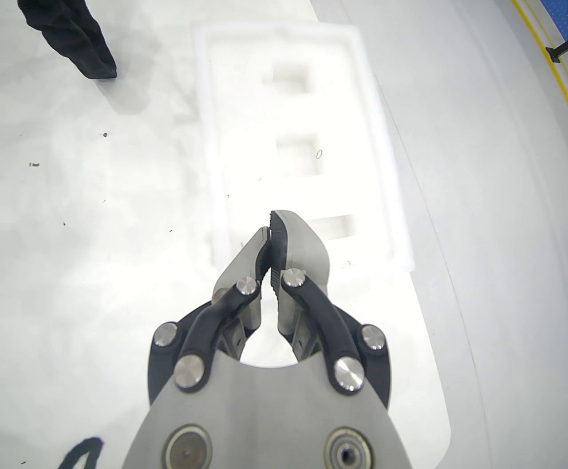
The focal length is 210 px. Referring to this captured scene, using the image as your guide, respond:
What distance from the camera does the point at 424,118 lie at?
1.032m

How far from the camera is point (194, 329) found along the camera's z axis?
2.77 inches

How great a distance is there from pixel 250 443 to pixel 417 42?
1731 millimetres

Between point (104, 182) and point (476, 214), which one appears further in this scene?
point (476, 214)

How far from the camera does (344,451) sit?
0.148 ft

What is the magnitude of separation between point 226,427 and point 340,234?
201 millimetres

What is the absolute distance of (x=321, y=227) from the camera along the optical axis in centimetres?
22.6

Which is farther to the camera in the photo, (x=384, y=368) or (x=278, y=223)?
(x=278, y=223)

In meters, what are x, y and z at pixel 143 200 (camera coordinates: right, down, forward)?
(-0.144, -0.031, 0.232)

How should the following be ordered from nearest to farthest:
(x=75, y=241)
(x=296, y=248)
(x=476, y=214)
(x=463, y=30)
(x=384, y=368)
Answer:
(x=384, y=368) → (x=296, y=248) → (x=75, y=241) → (x=476, y=214) → (x=463, y=30)

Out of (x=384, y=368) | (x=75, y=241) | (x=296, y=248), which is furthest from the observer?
(x=75, y=241)

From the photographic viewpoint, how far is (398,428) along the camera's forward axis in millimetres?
245

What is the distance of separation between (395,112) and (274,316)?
119.2cm

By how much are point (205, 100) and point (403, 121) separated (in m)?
1.145

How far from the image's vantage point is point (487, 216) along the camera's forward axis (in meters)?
1.022

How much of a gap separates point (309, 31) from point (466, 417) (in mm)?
1571

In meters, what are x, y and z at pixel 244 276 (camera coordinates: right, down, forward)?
(-0.013, 0.021, 0.092)

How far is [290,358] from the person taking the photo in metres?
0.237

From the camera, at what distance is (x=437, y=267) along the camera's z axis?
0.944m

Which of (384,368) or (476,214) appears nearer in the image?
(384,368)

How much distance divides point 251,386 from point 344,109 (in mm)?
268

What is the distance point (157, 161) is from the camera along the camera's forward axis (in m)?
0.238

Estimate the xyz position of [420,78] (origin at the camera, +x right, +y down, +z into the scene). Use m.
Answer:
(0.790, -0.809, 1.057)
